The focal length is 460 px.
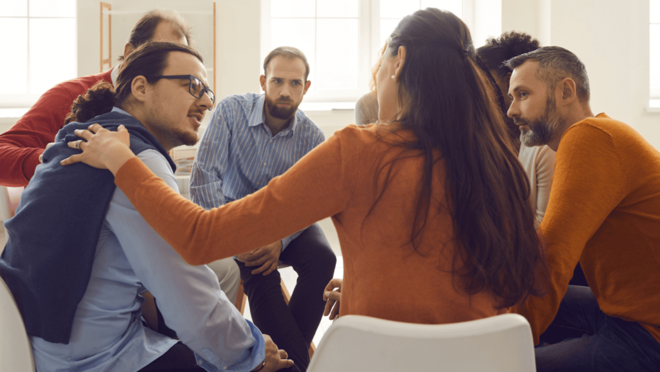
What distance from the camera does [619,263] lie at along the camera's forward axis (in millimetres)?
1083

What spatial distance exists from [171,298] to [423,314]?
496mm

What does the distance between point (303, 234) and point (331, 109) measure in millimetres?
2620

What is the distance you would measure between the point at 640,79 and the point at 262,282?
4.14 m

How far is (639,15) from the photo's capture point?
13.1 feet

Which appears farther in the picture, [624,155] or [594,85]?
[594,85]

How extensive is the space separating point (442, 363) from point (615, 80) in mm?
4455

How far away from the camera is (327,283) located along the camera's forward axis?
1938 millimetres

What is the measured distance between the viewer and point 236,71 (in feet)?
14.0

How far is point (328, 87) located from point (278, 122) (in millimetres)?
2644

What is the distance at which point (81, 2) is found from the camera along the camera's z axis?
13.3 feet

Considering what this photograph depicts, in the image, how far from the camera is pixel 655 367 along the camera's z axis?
1.04 metres

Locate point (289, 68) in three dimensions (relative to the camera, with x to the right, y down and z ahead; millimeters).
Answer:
(-214, -613, 2400)

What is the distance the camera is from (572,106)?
137cm

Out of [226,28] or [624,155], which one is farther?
[226,28]

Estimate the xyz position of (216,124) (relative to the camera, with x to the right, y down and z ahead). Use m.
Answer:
(-0.55, -0.30, 2.23)

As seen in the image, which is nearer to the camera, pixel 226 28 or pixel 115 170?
pixel 115 170

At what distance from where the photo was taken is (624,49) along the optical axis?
409 cm

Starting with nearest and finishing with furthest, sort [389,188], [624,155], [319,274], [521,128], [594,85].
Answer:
[389,188]
[624,155]
[521,128]
[319,274]
[594,85]

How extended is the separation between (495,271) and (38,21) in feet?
16.8

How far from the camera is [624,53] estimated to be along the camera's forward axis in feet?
13.5

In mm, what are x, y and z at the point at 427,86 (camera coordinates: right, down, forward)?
(180, -186, 854)

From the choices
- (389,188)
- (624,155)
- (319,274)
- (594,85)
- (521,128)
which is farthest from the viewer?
(594,85)
